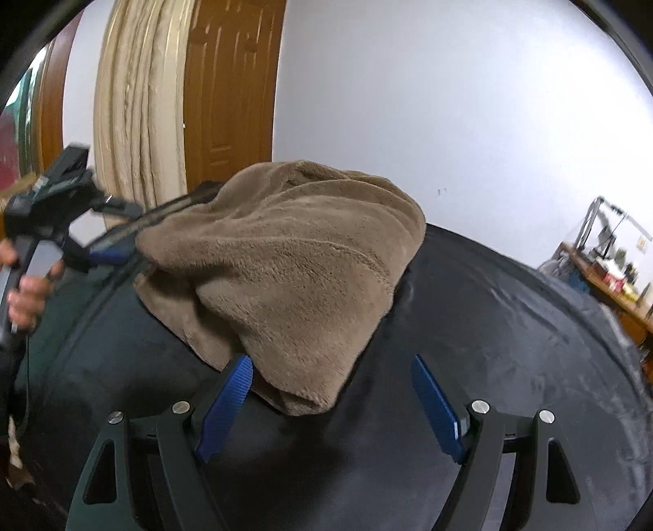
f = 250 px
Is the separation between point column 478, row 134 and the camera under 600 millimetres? Nope
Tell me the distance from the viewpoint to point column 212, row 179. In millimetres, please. 1234 millimetres
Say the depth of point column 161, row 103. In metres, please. 0.587 metres
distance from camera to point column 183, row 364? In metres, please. 0.181 metres
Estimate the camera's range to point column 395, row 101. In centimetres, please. 116.5 centimetres
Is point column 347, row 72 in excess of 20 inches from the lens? Yep
